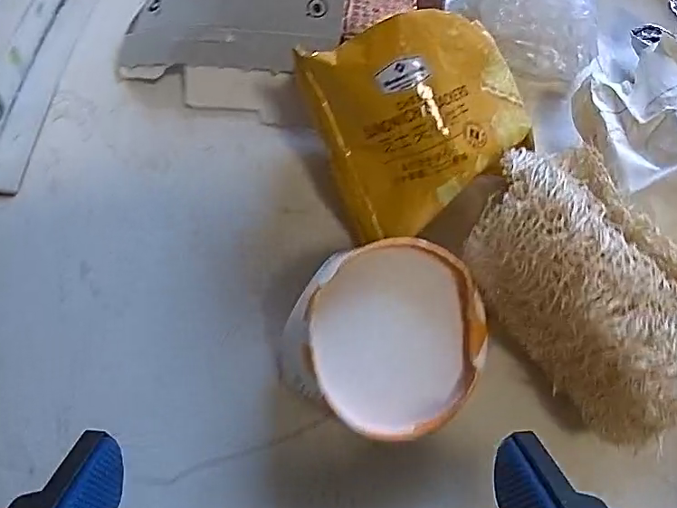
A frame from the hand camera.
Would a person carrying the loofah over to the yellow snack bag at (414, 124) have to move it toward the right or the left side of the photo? left
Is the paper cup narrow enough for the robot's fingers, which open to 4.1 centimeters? No
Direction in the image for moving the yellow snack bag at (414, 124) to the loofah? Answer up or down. down
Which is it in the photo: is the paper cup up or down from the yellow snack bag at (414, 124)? down
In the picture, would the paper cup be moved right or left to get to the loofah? right
